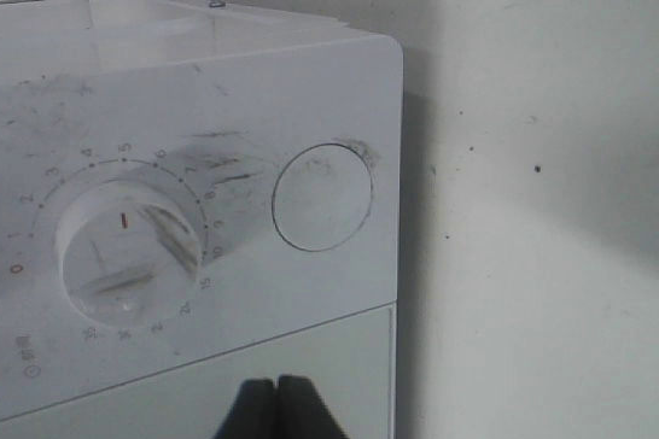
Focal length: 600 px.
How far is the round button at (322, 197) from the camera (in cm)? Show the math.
True span ≈ 3.5 cm
Edges: (322, 145), (322, 251)
Span in pixels = 251 - 145 = 106 px
Distance = focal length × true span / span in pixels = 600 × 3.5 / 106 = 19.8 cm
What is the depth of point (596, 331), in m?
0.16
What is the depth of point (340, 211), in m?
0.20
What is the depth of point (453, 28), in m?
0.19
